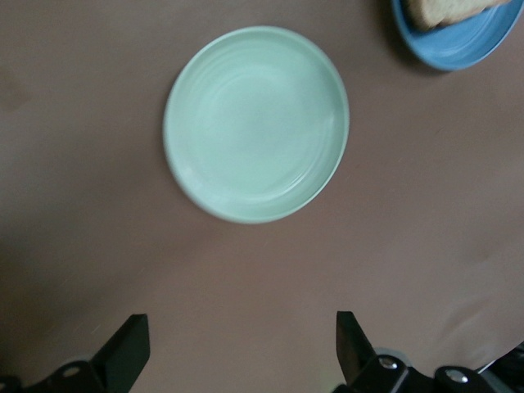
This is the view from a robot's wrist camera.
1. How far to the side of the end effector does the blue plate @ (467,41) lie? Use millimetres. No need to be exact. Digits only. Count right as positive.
+264
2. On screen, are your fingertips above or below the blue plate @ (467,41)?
below
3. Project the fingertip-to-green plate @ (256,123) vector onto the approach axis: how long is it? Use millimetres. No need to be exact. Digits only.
199
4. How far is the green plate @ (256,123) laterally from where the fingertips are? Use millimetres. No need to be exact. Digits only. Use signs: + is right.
+1
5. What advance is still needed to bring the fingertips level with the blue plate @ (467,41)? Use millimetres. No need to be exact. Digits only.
253
